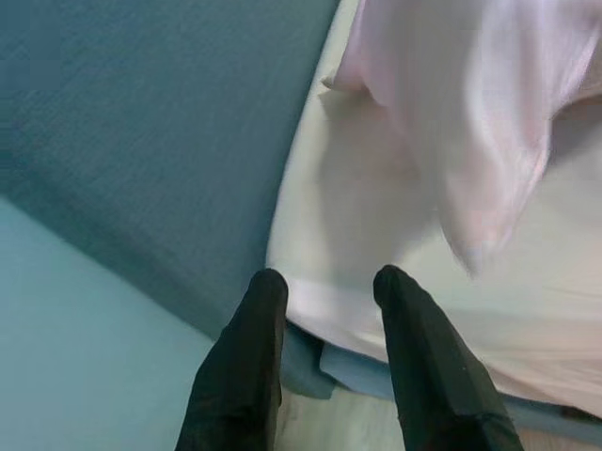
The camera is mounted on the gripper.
### What depth would a depth sensor at the camera report for the spot at pixel (194, 192)? In inches, please.
10.8 inches

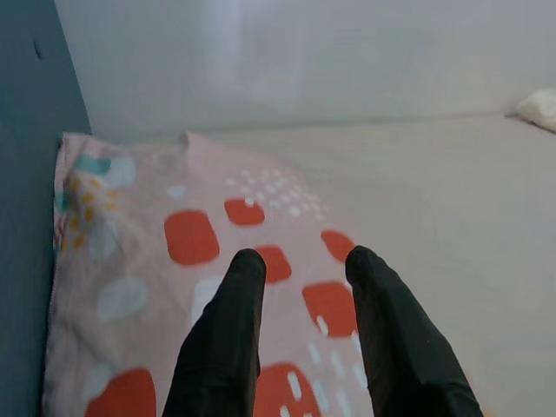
### What depth would a depth sensor at the camera report for the spot at pixel (372, 96)? In inches, please.
37.4 inches

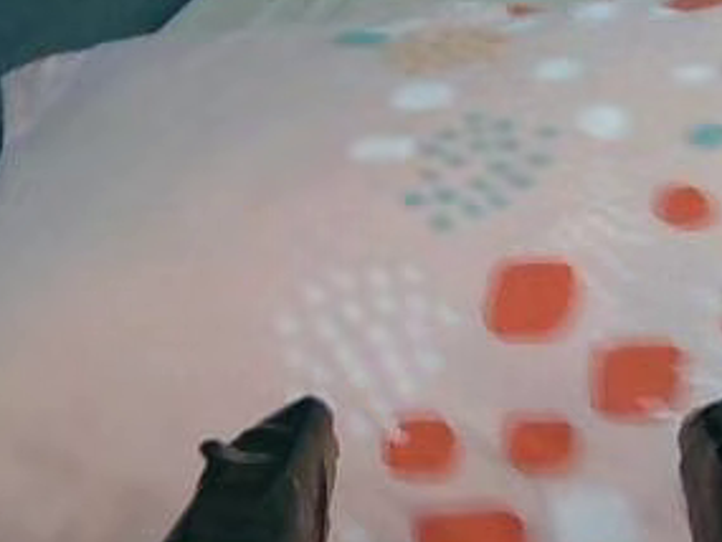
### What depth would a depth sensor at the camera report for the spot at pixel (163, 287)? In inches, please.
15.2 inches

